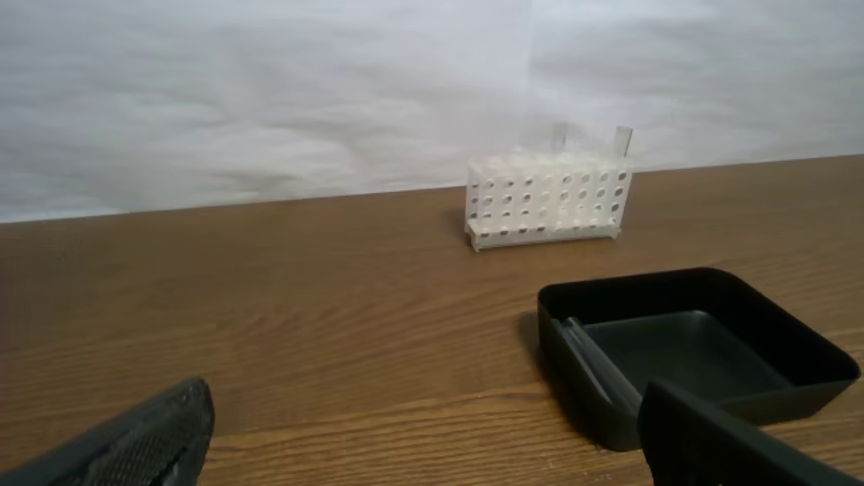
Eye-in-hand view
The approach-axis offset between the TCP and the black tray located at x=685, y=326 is twenty-four centimetres.
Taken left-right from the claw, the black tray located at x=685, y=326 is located twenty-two centimetres right.
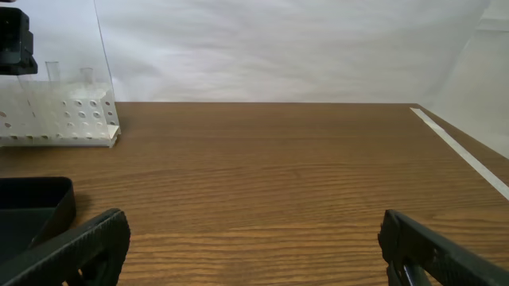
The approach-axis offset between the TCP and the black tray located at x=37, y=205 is thirteen centimetres.
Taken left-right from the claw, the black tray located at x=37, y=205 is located twenty-seven centimetres left.
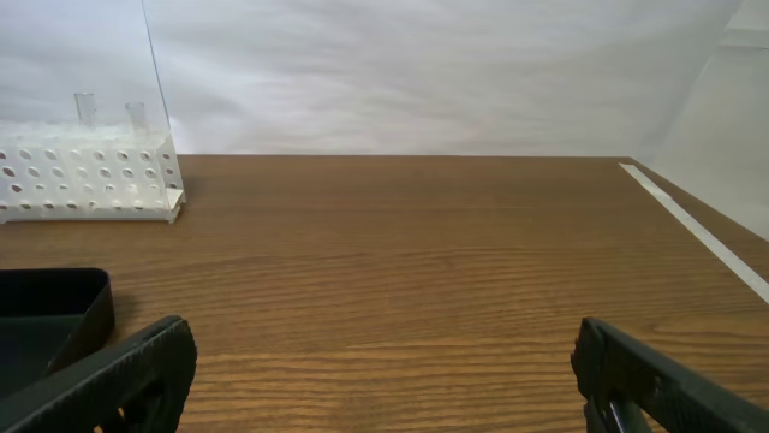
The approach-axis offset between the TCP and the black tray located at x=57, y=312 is thirteen centimetres.
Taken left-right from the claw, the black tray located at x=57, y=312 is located twenty-seven centimetres left.
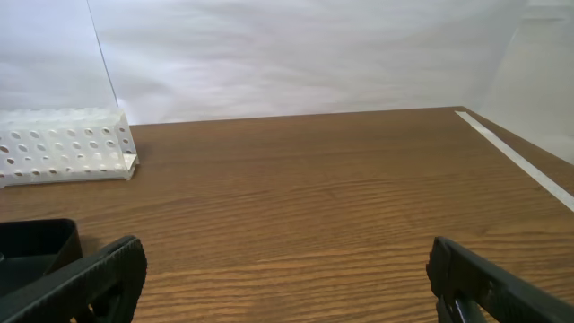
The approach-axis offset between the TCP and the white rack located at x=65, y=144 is twenty-six centimetres.
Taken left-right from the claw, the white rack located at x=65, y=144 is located thirty-two centimetres left.
